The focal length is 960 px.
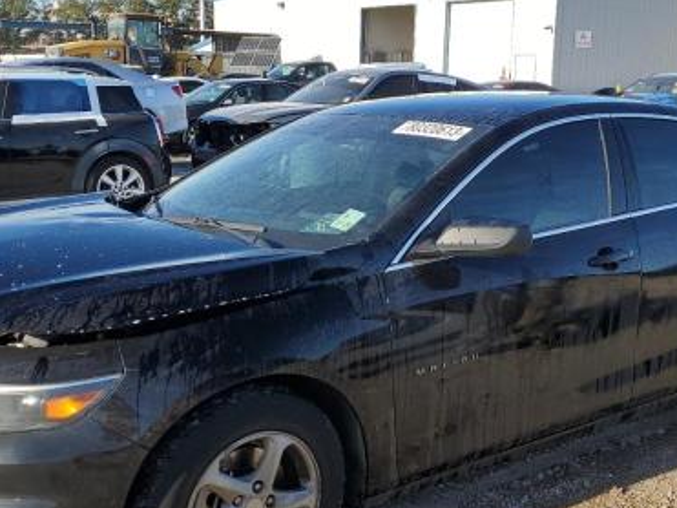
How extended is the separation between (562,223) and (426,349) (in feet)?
3.00

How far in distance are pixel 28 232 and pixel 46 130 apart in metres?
7.58

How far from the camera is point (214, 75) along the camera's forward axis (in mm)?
35469

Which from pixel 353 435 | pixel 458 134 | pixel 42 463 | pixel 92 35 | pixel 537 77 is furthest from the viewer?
pixel 92 35

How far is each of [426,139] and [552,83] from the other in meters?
29.8

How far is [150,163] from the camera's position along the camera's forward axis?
11.4 metres

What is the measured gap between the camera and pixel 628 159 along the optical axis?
419 cm

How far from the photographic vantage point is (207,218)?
383 cm

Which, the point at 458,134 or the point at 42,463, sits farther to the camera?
the point at 458,134

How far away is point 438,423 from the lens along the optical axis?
3.42 metres

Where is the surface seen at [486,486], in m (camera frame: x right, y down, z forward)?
(0.63, 0.99, 4.05)

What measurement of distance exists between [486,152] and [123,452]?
1.81 metres

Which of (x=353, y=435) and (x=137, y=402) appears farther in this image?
(x=353, y=435)

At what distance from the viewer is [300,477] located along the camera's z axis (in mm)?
3142

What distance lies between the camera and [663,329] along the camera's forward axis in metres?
4.16

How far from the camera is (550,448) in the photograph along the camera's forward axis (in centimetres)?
410

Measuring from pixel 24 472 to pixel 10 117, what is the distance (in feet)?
27.7

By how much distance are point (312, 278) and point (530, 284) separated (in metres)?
0.94

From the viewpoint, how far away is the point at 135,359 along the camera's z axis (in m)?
2.78

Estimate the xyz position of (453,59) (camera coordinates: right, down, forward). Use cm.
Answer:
(426, -718, 3586)

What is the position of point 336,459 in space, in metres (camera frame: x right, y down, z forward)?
(-0.01, 0.68, 3.16)

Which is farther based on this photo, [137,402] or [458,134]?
[458,134]

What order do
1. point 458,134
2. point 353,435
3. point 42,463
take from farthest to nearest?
point 458,134, point 353,435, point 42,463
